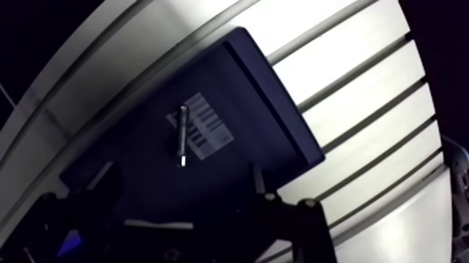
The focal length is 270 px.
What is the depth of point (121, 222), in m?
0.263
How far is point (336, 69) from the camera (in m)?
0.212
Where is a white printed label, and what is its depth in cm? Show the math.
Location: (211, 136)
Edge pixels: (189, 112), (218, 149)
Apparent span = √((218 − 189)² + (149 − 112)²) = 47 px
Physical span ≈ 4.1 cm
Distance from the camera = focal length × physical span ÷ apparent span = 270 × 4.1 ÷ 47 = 23.6 cm
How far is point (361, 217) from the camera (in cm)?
28.7
